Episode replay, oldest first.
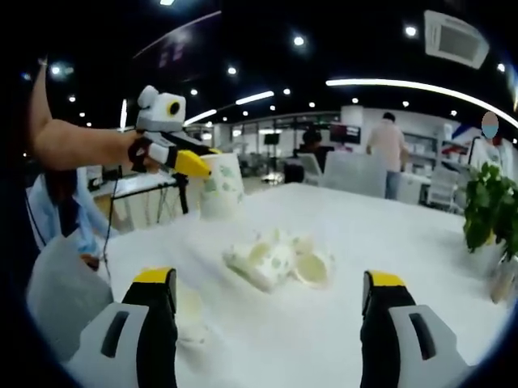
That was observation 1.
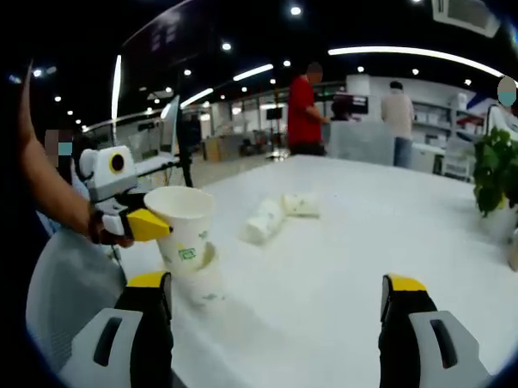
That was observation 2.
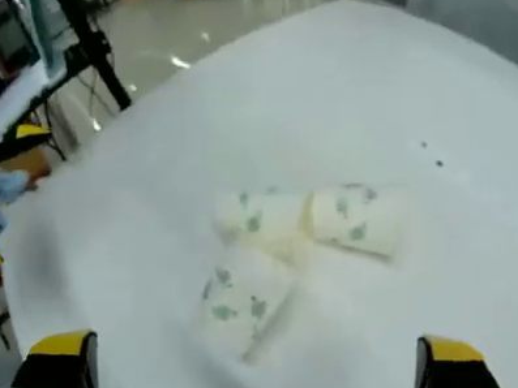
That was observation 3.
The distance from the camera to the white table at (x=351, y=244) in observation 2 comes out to 0.32 m.
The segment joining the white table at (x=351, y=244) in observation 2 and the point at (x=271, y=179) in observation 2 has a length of 0.50 m.
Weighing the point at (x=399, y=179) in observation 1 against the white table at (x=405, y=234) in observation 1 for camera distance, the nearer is the white table at (x=405, y=234) in observation 1.
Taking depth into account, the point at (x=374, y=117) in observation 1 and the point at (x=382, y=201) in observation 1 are 4.57 m apart.
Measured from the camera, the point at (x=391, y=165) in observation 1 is 1.84 m away.
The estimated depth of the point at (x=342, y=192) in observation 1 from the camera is 1.03 m.
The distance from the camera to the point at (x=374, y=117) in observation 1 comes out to 3.92 m.
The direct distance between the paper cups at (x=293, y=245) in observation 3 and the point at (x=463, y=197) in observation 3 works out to 0.23 m.
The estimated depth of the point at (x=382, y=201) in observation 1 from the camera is 0.84 m.
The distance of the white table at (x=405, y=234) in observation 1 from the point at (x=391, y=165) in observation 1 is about 1.90 m.
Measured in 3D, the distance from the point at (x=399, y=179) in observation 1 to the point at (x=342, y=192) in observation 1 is 1.59 m.
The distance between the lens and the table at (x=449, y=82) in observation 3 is 0.41 m.
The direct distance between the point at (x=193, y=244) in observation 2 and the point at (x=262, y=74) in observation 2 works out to 6.20 m.
